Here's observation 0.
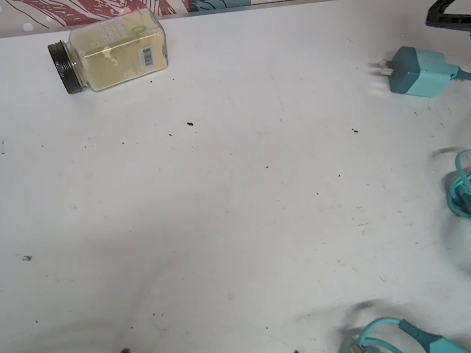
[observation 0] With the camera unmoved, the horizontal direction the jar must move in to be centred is right.
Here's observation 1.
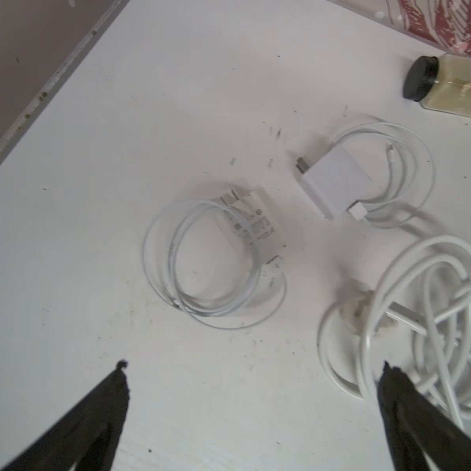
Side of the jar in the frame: right.
